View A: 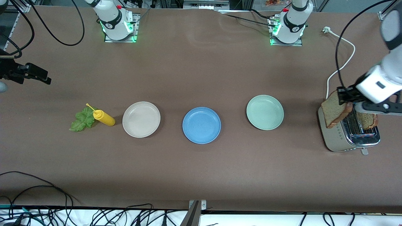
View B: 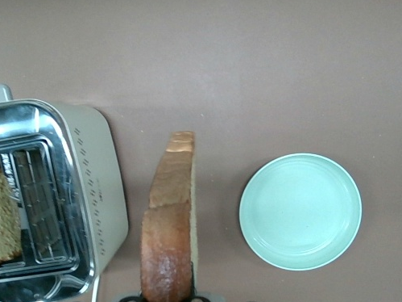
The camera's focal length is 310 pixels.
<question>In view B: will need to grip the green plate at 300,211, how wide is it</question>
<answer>20.2 cm</answer>
